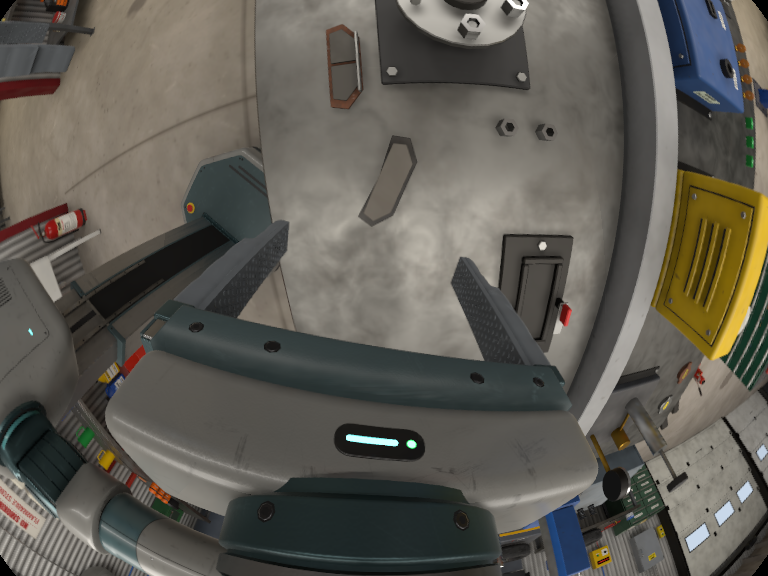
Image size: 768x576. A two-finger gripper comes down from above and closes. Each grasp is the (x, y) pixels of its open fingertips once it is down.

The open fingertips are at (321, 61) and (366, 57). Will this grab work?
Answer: Yes

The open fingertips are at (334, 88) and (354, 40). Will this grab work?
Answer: No

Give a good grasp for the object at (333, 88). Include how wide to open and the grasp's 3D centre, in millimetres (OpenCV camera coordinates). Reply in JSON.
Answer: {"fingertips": [[316, 69], [373, 59]], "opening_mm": 76, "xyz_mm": [-51, -291, 283]}

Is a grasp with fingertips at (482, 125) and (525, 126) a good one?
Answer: Yes

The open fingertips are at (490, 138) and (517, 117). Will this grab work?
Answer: Yes

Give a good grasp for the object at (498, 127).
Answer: [[498, 112], [509, 143]]

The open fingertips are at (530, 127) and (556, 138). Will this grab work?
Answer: Yes

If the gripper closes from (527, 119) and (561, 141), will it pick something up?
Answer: Yes

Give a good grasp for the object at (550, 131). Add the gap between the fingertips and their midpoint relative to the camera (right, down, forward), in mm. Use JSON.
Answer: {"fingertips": [[540, 117], [546, 147]], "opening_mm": 44, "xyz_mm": [218, -213, 302]}

